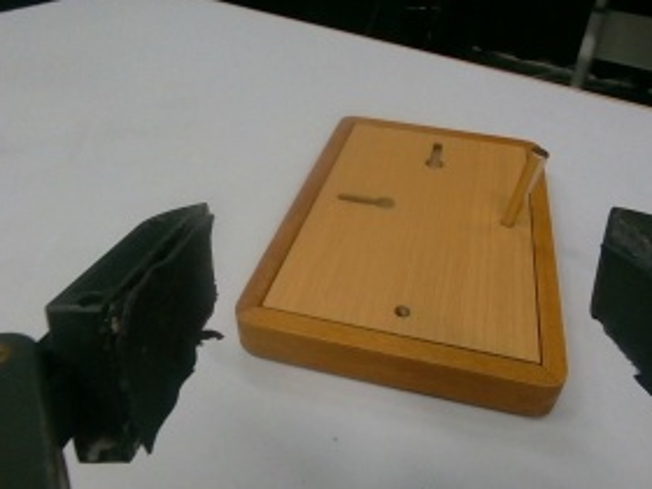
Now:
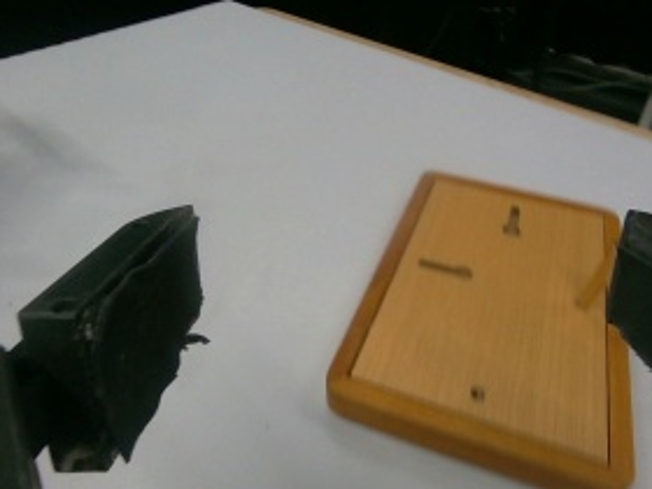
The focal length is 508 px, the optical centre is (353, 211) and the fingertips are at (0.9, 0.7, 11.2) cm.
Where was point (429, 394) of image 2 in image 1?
[350, 316]
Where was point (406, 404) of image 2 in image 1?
[324, 327]
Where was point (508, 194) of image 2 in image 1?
[430, 132]
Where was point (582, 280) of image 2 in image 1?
[505, 202]
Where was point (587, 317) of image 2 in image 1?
[513, 233]
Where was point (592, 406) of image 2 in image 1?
[522, 312]
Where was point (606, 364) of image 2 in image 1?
[534, 273]
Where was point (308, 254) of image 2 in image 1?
[221, 204]
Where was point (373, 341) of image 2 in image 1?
[288, 271]
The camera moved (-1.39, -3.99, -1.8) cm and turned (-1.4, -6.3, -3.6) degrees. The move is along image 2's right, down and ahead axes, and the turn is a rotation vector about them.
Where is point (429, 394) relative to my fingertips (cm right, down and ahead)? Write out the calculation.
In image 1: (350, 316)
Lens distortion: small
With the camera's turn undone = (350, 316) rotated by (1.4, 6.3, 3.6) degrees = (400, 305)
Parallax in y = 305 - 394 = -89 px
Pixels from centre = 305 - 211 = 94 px
Depth = (focal length * move down - pixels from centre * move ahead) / parallax = (508 * (-3.99) - 94 * (-1.8)) / (-89) = (-2026.92 - (-169.2)) / (-89) = -1857.72 / (-89) = 20.9 cm
Right of the camera = (x - centre x) * depth / focal length = (429 - 353) * 20.9 / 508 = 3.1 cm
Down from the camera = (y - centre y) * depth / focal length = (394 - 211) * 20.9 / 508 = 7.5 cm
Offset = (right, down, depth) - fingertips = (3.1, 7.5, 20.9) - (0.9, 0.7, 11.2) = (2.2, 6.8, 9.7) cm
Between the fingers? no
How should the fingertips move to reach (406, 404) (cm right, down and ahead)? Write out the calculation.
In image 1: (324, 327)
Lens distortion: small
With the camera's turn undone = (324, 327) rotated by (1.4, 6.3, 3.6) degrees = (373, 314)
Parallax in y = 314 - 404 = -90 px
Pixels from centre = 314 - 211 = 103 px
Depth = (focal length * move down - pixels from centre * move ahead) / parallax = (508 * (-3.99) - 103 * (-1.8)) / (-90) = (-2026.92 - (-185.4)) / (-90) = -1841.52 / (-90) = 20.5 cm
Right of the camera = (x - centre x) * depth / focal length = (406 - 353) * 20.5 / 508 = 2.1 cm
Down from the camera = (y - centre y) * depth / focal length = (404 - 211) * 20.5 / 508 = 7.8 cm
Offset = (right, down, depth) - fingertips = (2.1, 7.8, 20.5) - (0.9, 0.7, 11.2) = (1.2, 7.1, 9.3) cm
Between the fingers? no
